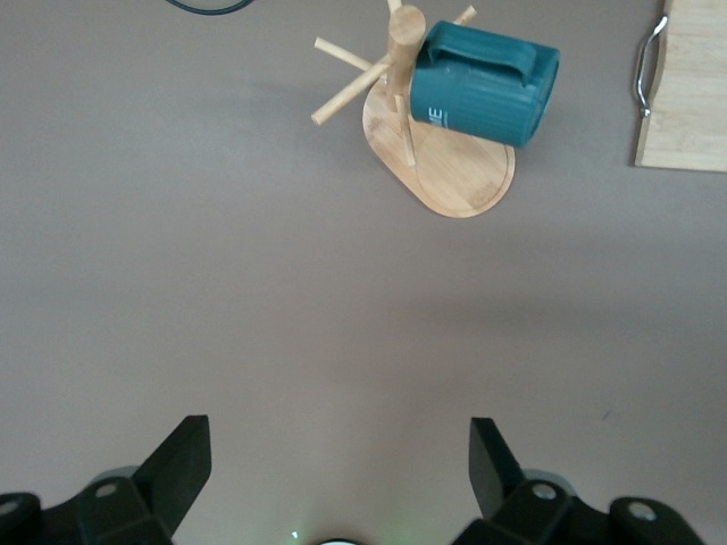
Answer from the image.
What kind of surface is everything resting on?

A plain, smooth grey surface

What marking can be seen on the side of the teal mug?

White printed lettering

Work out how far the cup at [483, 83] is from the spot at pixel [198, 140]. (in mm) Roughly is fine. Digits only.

409

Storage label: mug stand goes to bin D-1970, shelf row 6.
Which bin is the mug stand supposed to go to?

Bin D-1970

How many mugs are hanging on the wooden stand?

There is one mug on the stand.

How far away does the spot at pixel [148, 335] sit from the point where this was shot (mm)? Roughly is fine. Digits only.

641

